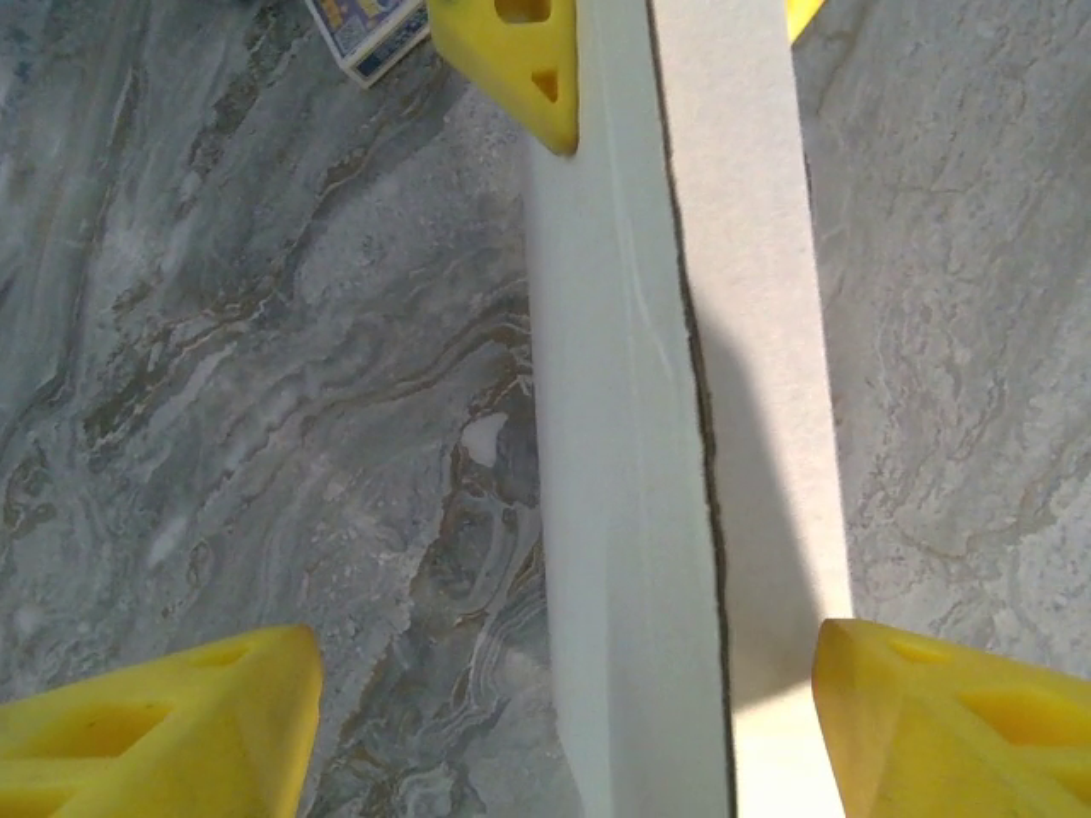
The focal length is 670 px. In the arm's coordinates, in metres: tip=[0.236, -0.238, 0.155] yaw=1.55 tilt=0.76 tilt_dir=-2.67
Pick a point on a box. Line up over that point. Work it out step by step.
Box: at (369, 34)
Going straight down, the gripper lands at: (740, 597)
Gap right in the image ~ -0.143 m
Gap up in the image ~ 0.240 m
Image right, in the arm's axes = (cos(yaw), sin(yaw)) = (cos(1.55), sin(1.55)) = (0.021, 1.000)
Image up, in the arm's axes = (-sin(yaw), cos(yaw)) = (-1.000, 0.021)
Move = gap right * image right + gap up * image up = -0.143 * (0.021, 1.000) + 0.240 * (-1.000, 0.021) = (-0.243, -0.138) m
New position = tip + move = (0.236, -0.238) + (-0.243, -0.138) = (-0.007, -0.376) m
Distance to move = sqrt((-0.243)**2 + (-0.138)**2) = 0.279 m
Lined up before the move (within 0.02 m)? 0.279 >= 0.02, so no
